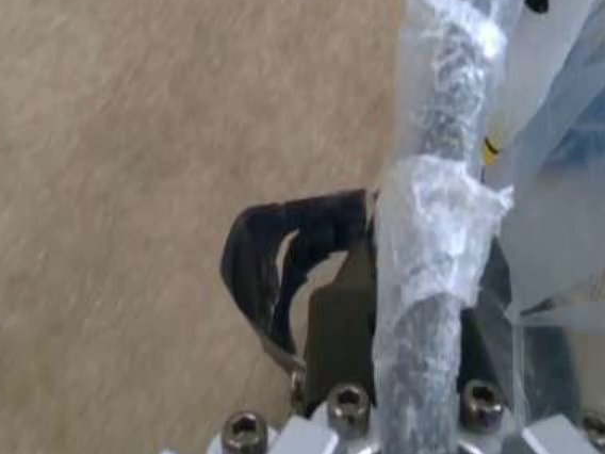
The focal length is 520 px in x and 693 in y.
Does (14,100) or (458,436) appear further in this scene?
(14,100)

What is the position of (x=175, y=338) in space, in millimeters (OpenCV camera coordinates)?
(-87, 58, 358)

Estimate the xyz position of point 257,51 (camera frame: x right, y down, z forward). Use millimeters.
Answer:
(-35, -104, 426)

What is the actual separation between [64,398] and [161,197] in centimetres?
12.0

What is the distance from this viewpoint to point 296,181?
40.6 centimetres

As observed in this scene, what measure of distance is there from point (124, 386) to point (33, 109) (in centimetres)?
16.3

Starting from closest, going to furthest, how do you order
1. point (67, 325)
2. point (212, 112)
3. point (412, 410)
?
point (412, 410) < point (67, 325) < point (212, 112)

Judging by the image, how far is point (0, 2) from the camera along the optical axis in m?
0.402

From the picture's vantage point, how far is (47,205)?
366 mm

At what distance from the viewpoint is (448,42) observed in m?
0.097

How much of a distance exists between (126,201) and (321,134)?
0.153 m

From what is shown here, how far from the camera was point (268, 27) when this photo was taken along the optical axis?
0.433 metres

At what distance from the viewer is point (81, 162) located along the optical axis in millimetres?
377

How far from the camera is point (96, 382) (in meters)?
0.342

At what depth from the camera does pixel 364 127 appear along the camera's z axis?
0.433 meters

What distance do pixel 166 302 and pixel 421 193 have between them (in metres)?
0.294

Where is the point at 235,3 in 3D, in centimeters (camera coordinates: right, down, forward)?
(-5.3, -13.5, 43.3)

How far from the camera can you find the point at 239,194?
1.291 feet

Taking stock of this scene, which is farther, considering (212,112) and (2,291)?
(212,112)

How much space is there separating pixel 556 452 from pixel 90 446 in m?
0.319

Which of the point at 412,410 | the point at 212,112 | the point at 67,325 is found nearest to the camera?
the point at 412,410

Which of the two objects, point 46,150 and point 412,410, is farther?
point 46,150

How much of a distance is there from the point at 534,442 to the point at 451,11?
2.37 inches
